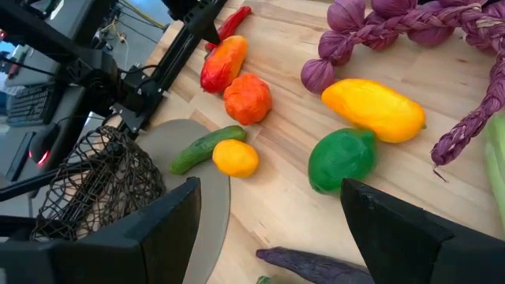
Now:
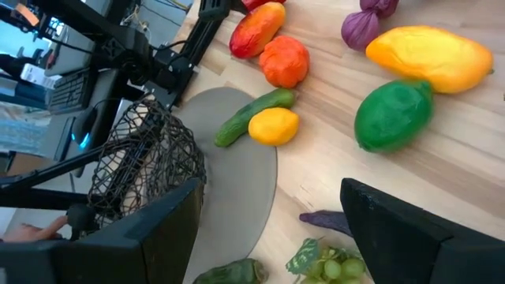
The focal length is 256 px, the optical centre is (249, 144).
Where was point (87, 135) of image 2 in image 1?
[47, 153]
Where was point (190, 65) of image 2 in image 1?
[160, 90]
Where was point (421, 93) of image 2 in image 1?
[365, 143]
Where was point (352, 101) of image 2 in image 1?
[309, 140]
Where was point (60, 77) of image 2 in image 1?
[23, 88]
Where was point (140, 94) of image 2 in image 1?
[108, 112]
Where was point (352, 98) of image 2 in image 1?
[309, 137]
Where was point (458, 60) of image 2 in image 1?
[397, 115]
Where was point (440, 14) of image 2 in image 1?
[386, 68]
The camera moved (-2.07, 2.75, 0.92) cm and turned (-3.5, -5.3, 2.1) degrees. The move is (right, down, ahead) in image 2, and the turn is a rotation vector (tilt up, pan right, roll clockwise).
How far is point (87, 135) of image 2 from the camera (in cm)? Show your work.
Match in image 1: (47, 153)
Lens distortion: small
With the camera's turn undone = (47, 153) rotated by (3.5, 5.3, -2.1) degrees = (83, 144)
Parallax in y = 144 - 135 = 9 px, too small to triangulate
Depth by eye: about 76.5 cm
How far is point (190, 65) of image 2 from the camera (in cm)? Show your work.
Match in image 1: (160, 90)
Lens distortion: small
With the camera's turn undone = (160, 90) rotated by (3.5, 5.3, -2.1) degrees = (183, 78)
Parallax in y = 78 - 65 = 13 px
Pixels from centre = 78 - 144 = -66 px
Depth = (focal length * move down - pixels from centre * move ahead) / parallax = (256 * 2.75 - (-66) * 0.92) / 13 = (704 - (-60.72)) / 13 = 764.72 / 13 = 58.8 cm
